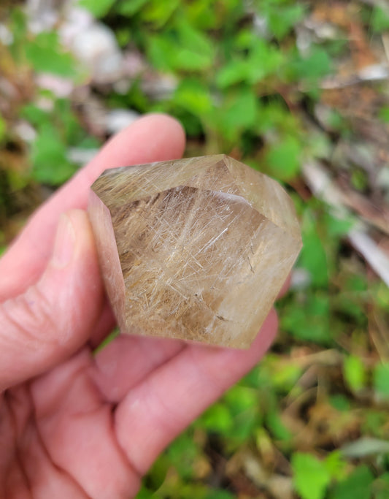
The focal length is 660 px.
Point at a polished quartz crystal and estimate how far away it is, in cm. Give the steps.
Pixel: (193, 247)
Opposite edges: (91, 222), (290, 270)
Size in the image = sqrt((290 - 91)**2 + (270 - 222)**2) = 205 px
Physical size ~ 5.7 cm
Depth = focal length * physical size / size in the image = 660 * 5.7 / 205 = 18.4 cm
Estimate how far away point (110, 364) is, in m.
0.233
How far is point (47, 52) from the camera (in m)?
0.274
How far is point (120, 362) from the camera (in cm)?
23.3
